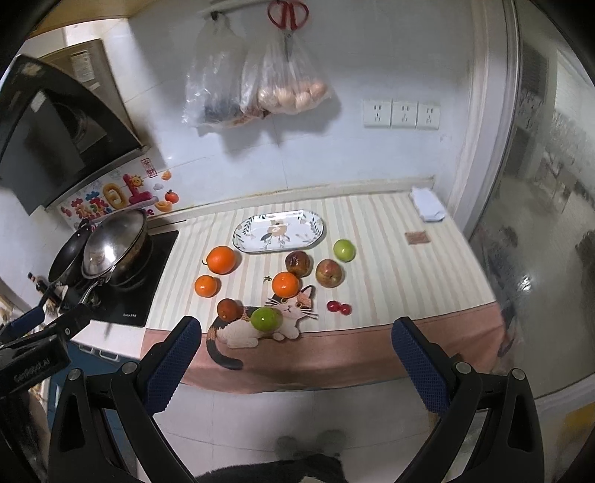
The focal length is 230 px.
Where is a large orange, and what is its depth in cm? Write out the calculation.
Position in the image: (222, 257)
Edge pixels: (220, 245), (220, 274)
Size in the image = 274 - 245 = 29 px
Actual size ~ 7.9 cm
Depth = focal length * actual size / size in the image = 230 * 7.9 / 29 = 62.7 cm
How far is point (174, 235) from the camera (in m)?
0.791
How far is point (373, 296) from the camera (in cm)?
52.4
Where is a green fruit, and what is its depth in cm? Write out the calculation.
Position in the image: (265, 319)
Edge pixels: (250, 319), (281, 319)
Size in the image = 281 - 250 = 31 px
Actual size ~ 7.0 cm
Depth = focal length * actual size / size in the image = 230 * 7.0 / 31 = 51.9 cm
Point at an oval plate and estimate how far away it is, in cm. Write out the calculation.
Position in the image: (283, 230)
Edge pixels: (233, 237), (323, 226)
Size in the image = sqrt((323 - 233)**2 + (237 - 226)**2) = 91 px
Actual size ~ 27.9 cm
Depth = focal length * actual size / size in the image = 230 * 27.9 / 91 = 70.5 cm
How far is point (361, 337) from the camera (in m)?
0.465
